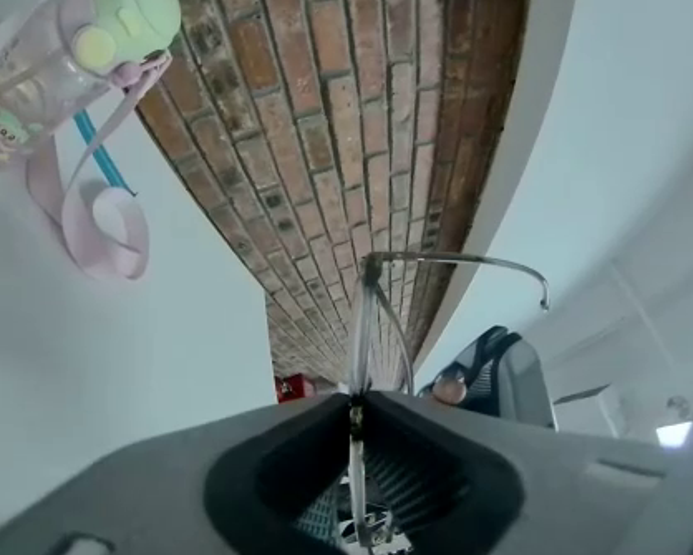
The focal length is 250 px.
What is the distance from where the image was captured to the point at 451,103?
17.38 inches

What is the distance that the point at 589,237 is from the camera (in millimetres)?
815

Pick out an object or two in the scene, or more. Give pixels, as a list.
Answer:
- glasses [363,325]

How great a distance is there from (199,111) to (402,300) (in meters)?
1.075

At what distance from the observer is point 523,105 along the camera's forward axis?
378 millimetres

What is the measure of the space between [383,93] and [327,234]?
374 millimetres

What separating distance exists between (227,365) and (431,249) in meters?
0.767

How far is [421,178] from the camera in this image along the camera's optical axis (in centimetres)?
60.3

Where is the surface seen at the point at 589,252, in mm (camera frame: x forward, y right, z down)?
(953, 1225, -124)

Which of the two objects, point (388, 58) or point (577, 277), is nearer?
point (388, 58)

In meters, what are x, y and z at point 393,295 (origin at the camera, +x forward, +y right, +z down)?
(1.137, 0.217, 0.084)

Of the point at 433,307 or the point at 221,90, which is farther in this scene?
the point at 433,307

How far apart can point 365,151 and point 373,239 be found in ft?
0.996

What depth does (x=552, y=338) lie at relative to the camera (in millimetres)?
1547

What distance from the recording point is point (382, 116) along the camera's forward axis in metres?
0.439

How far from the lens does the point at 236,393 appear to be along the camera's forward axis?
1.463ft

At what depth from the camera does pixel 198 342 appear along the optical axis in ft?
1.251
